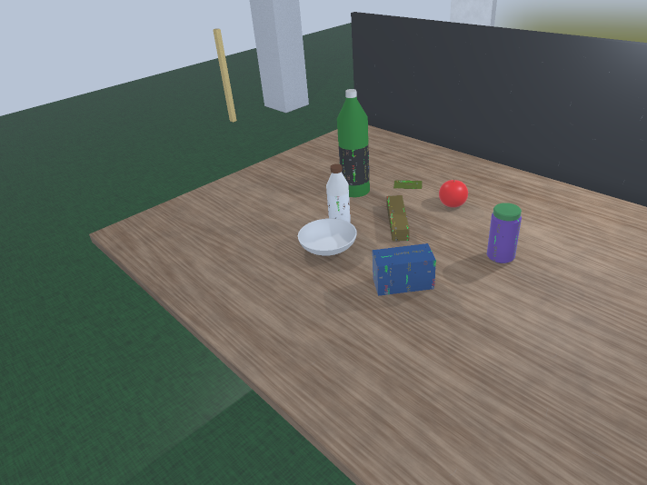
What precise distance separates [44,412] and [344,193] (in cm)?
128.1

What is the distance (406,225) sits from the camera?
51.47 inches

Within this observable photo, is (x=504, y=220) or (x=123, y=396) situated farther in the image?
(x=123, y=396)

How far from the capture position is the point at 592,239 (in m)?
1.255

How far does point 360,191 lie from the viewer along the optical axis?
1.518m

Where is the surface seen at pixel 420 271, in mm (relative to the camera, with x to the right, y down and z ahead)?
(214, 63, 1111)

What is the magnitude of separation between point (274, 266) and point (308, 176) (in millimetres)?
497

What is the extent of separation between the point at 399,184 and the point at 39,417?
1.416 meters

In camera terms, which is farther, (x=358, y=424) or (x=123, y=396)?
(x=123, y=396)

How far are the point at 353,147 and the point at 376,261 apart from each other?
1.491 feet

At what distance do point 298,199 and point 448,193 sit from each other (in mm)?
449

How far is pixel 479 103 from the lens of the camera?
1.615 metres

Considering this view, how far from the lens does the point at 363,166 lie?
4.860 ft

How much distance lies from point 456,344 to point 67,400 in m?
1.414

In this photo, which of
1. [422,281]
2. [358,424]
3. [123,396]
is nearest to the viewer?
[358,424]

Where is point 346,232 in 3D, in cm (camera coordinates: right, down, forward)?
(6.2, -2.6, 133.7)

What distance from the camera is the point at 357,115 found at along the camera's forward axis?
139.9cm

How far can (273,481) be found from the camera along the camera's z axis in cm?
144.5

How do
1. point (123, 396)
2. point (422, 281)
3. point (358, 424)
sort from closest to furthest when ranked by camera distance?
point (358, 424) → point (422, 281) → point (123, 396)

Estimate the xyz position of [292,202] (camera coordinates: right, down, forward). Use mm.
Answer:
(-94, -120, 1529)

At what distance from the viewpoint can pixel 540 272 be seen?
1165mm

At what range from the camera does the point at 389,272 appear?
3.626 feet
